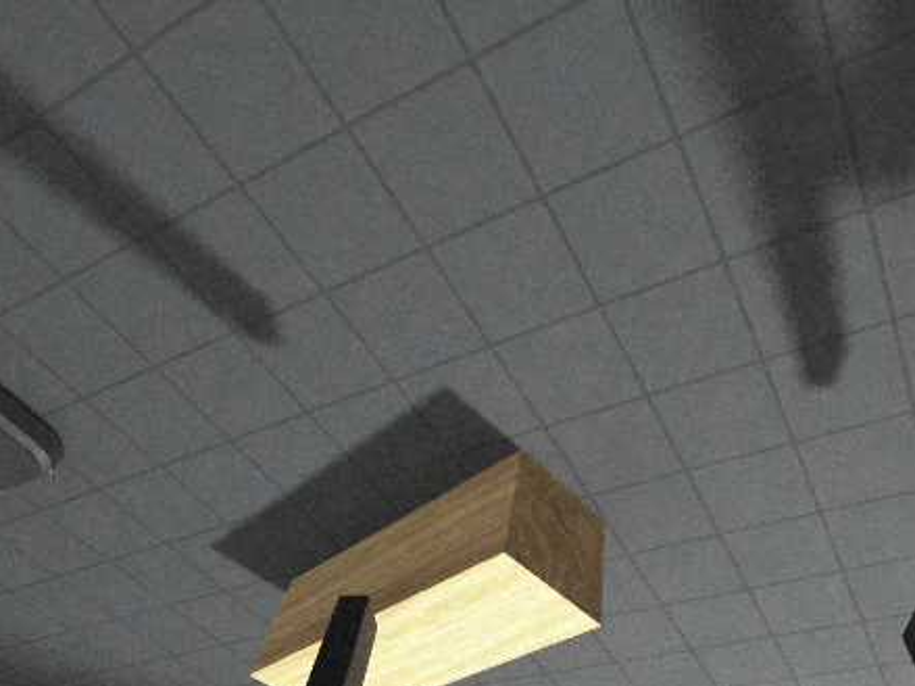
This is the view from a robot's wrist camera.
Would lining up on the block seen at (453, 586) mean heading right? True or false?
False.
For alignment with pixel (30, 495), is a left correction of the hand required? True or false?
True.
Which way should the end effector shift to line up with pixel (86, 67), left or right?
Pretty sure it's left.
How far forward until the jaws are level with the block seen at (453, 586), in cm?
About 1.7 cm, forward only.
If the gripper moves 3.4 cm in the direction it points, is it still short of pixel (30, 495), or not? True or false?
True.
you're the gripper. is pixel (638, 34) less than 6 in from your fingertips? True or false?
True.
